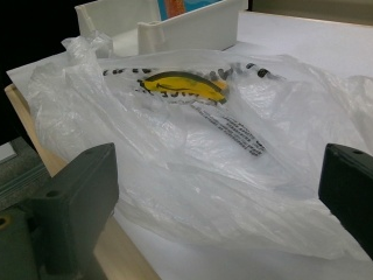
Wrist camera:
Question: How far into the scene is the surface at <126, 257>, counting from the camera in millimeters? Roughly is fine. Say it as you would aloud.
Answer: one hundred seventy-nine millimetres

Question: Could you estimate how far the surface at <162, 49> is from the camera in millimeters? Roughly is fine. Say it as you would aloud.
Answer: three hundred fifty-one millimetres

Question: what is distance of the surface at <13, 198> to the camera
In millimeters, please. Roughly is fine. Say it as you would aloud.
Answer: one thousand two hundred eighteen millimetres

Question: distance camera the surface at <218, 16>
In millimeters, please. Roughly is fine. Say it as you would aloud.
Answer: three hundred eighty-four millimetres

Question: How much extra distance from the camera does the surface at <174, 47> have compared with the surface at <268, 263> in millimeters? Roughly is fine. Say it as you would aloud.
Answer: one hundred ninety-nine millimetres

